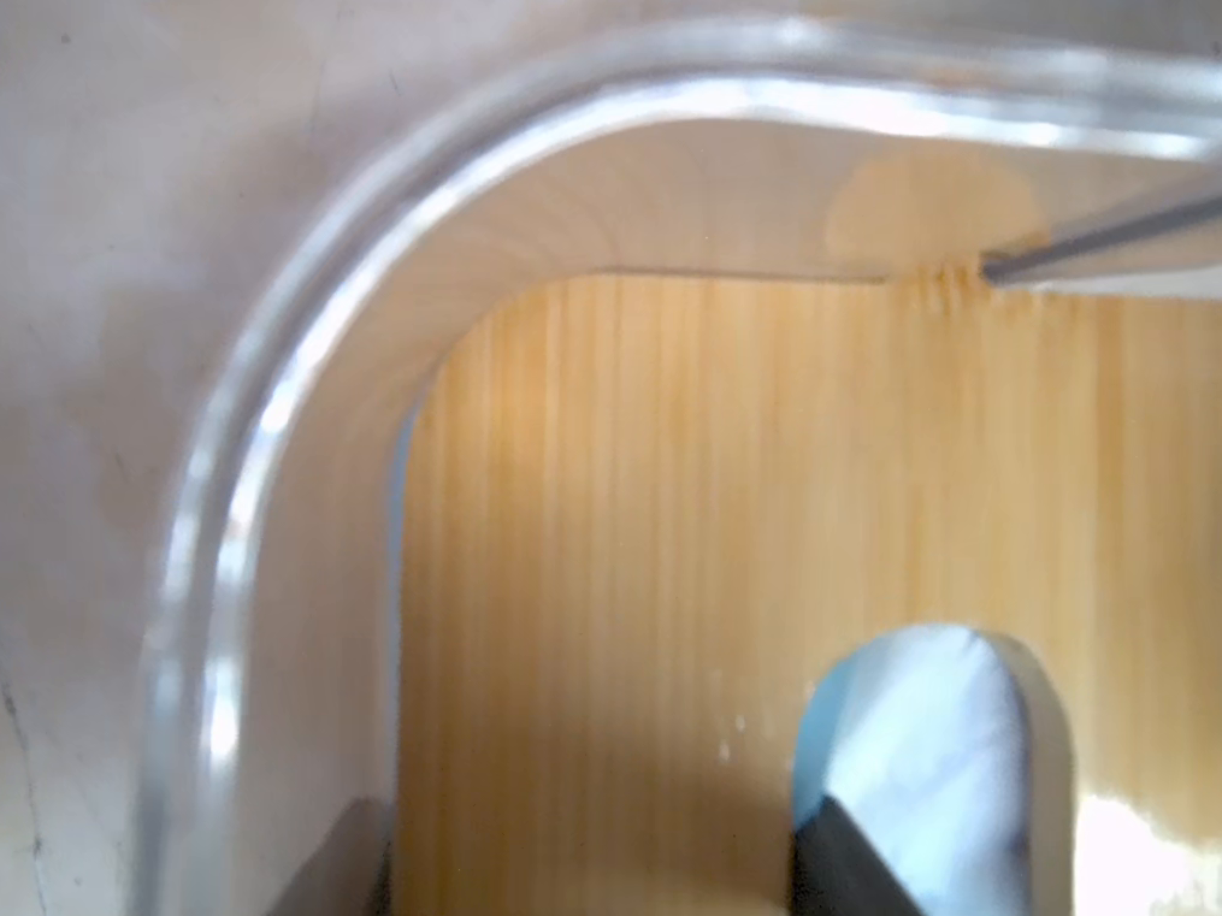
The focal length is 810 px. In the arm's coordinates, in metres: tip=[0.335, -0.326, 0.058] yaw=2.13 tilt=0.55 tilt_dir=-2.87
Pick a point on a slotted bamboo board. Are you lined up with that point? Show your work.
Slotted bamboo board: pixel (724, 474)
Spot straight below the gripper: (580, 848)
Gap right in the picture: about 0.012 m
Gap up in the picture: about 0.042 m
Picture right, in the arm's axes = (cos(yaw), sin(yaw)) = (cos(2.13), sin(2.13)) = (-0.531, 0.848)
Picture up, in the arm's axes = (-sin(yaw), cos(yaw)) = (-0.848, -0.531)
Move = gap right * picture right + gap up * picture up = 0.012 * (-0.531, 0.848) + 0.042 * (-0.848, -0.531) = (-0.042, -0.012) m
Goal = tip + move = (0.335, -0.326) + (-0.042, -0.012) = (0.293, -0.338) m
Distance to move = sqrt((-0.042)^2 + (-0.012)^2) = 0.044 m
Lined up (within 0.02 m)? 0.044 >= 0.02, so no
